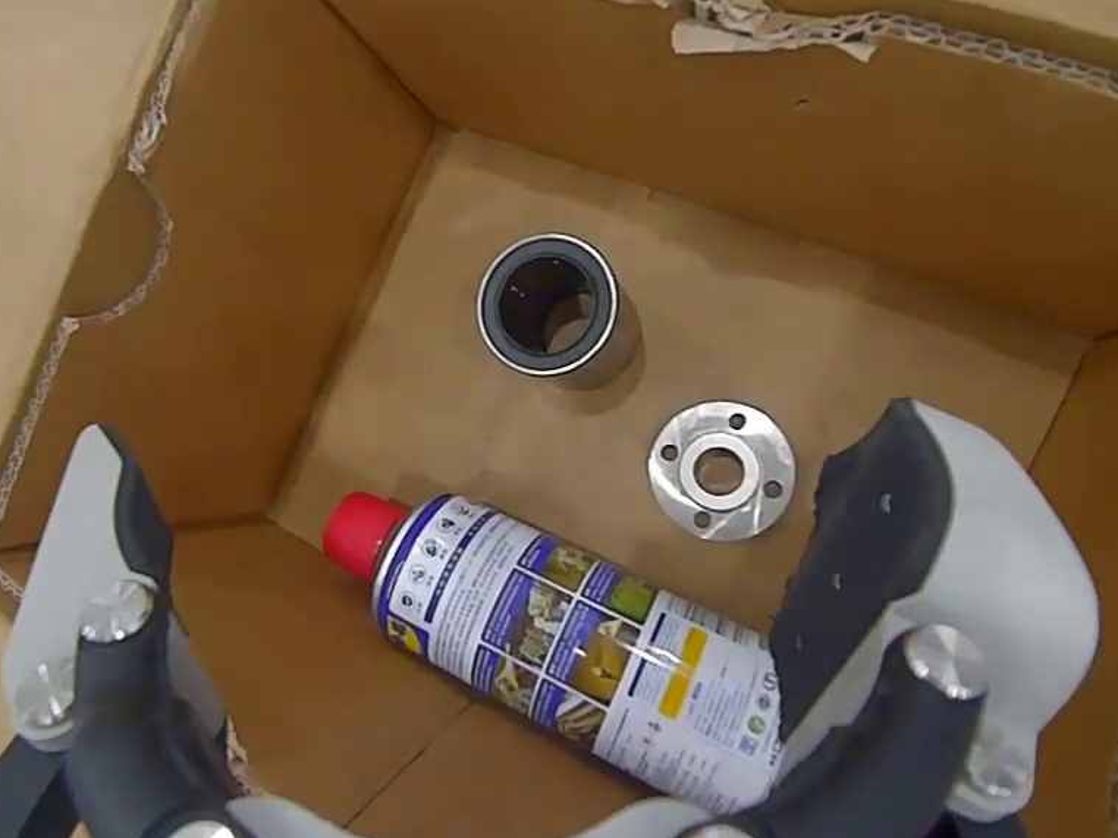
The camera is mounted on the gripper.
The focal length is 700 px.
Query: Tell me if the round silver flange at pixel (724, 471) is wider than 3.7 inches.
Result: No
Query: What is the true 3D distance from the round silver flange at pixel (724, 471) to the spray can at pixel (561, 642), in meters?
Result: 0.100
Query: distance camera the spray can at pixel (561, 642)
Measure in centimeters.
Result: 23.9
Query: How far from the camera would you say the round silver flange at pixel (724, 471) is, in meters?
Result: 0.285
